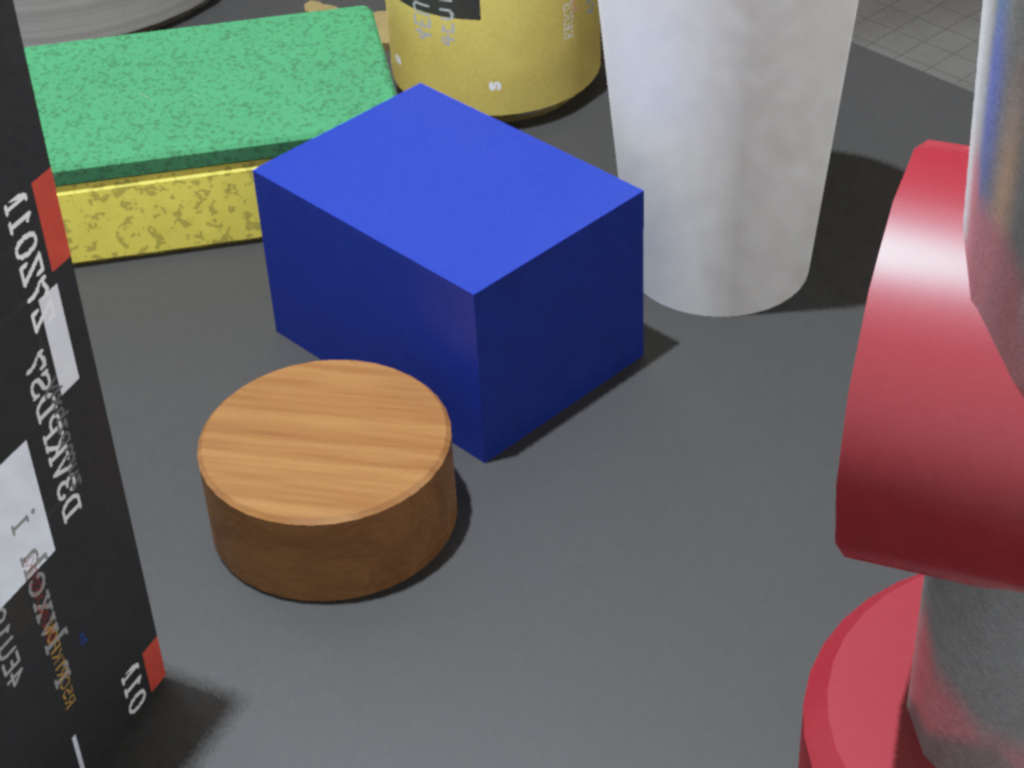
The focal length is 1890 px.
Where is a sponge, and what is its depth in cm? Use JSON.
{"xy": [193, 122], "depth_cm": 50.4}
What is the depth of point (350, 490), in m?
0.397
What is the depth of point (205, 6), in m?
0.624
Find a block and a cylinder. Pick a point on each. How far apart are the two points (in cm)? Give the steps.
Block: at (456, 261), depth ≈ 41.9 cm
Cylinder: at (329, 479), depth ≈ 40.0 cm
Offset in the image plane ≈ 5.4 cm
Depth offset = 41.9 - 40.0 = 1.9 cm
Total distance = √(offset in the image plane² + depth offset²) = √(5.4² + 1.9²) = 5.7 cm
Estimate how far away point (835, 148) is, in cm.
54.0
